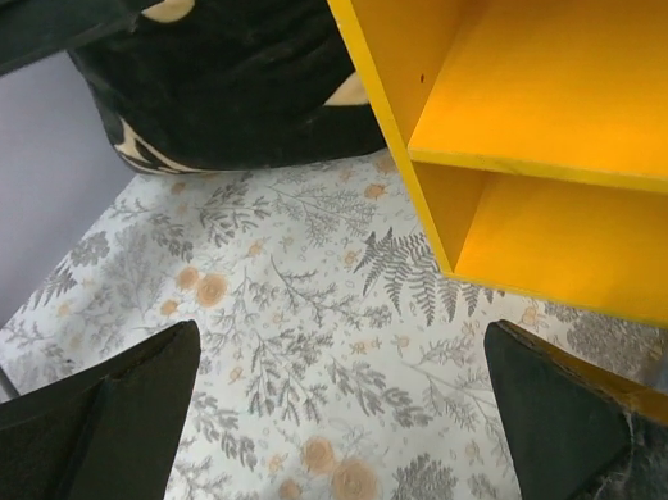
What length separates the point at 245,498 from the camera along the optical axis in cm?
43.2

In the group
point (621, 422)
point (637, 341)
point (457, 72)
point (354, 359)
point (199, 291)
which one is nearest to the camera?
point (621, 422)

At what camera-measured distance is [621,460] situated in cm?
7.5

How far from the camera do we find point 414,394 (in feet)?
1.388

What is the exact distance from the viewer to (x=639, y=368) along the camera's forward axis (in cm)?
36.9

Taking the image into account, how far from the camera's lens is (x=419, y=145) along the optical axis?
30.4 centimetres

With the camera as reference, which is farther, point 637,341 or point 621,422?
point 637,341

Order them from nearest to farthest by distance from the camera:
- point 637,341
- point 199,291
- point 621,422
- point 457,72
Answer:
point 621,422, point 457,72, point 637,341, point 199,291

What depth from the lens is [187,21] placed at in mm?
420

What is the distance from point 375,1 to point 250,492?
39.4cm

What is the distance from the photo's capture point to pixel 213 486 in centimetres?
44.8

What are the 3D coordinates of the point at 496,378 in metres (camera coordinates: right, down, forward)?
(0.046, 0.036, 0.138)

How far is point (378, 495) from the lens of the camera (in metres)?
0.394

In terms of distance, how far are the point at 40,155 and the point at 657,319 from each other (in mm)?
710

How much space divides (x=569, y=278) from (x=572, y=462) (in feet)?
1.168

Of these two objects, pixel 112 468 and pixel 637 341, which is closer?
pixel 112 468

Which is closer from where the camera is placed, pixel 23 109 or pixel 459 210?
pixel 459 210

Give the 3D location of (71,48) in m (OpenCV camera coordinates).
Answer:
(-0.115, -0.089, 0.224)

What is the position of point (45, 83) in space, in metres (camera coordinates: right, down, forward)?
(-0.353, -0.203, 0.625)

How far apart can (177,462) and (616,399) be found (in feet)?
1.549

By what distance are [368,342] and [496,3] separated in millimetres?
291

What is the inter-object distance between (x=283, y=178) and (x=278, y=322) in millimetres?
183

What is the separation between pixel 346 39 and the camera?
0.245 metres
